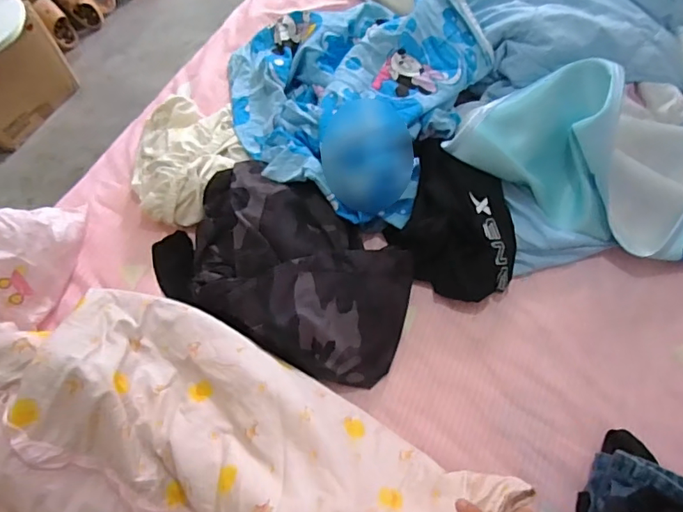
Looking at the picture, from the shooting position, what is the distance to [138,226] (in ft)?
2.906

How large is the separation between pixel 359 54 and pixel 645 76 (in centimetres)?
53.5

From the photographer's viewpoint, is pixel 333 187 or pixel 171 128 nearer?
pixel 333 187

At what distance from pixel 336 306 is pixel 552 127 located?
1.614ft

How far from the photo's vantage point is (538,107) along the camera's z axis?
0.848m

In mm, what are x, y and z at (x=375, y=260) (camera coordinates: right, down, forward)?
(55, 8, 778)

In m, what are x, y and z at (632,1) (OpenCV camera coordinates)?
(0.564, -0.491, 0.958)

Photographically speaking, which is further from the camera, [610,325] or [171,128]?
[171,128]

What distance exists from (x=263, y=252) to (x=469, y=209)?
0.336 meters

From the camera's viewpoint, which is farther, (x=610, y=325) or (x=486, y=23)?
(x=486, y=23)

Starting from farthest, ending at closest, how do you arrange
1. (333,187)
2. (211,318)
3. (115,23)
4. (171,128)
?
(115,23) → (171,128) → (333,187) → (211,318)

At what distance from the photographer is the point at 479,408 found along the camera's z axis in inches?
29.45

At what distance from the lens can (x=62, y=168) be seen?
5.343 feet

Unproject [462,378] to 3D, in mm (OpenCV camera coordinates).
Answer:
(190, 191, 767)

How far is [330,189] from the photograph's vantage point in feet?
2.647

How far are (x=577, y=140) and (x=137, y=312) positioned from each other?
733 mm

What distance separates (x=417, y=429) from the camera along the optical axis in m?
0.740

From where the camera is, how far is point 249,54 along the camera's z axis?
102.6 cm

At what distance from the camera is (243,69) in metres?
1.013

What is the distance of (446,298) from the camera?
0.812 m

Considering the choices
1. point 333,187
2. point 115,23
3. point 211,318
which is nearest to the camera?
point 211,318

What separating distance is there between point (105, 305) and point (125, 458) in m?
0.209

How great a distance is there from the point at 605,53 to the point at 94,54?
171.0cm
